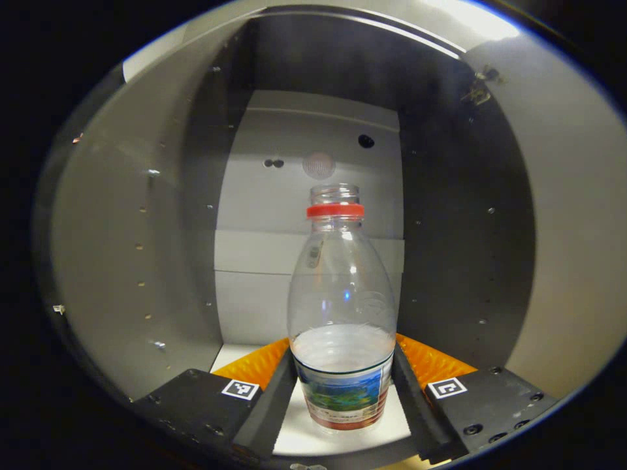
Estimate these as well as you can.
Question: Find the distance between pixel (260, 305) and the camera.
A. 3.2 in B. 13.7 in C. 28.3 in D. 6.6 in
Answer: B.

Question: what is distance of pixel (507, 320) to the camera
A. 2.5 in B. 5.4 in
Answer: B.

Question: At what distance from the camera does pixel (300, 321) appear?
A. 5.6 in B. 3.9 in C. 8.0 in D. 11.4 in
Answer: B.

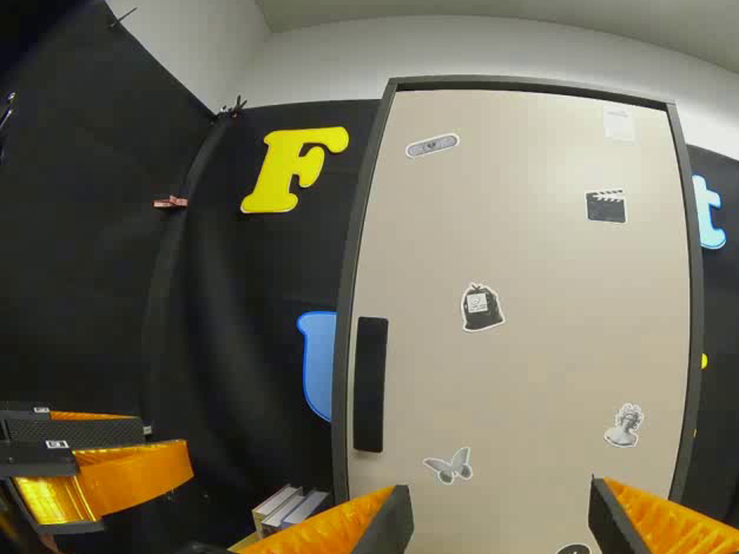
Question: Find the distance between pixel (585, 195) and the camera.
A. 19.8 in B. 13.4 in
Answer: B.

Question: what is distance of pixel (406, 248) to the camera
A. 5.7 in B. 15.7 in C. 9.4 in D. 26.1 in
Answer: B.

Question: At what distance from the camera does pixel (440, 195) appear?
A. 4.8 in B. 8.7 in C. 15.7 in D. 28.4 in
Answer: C.

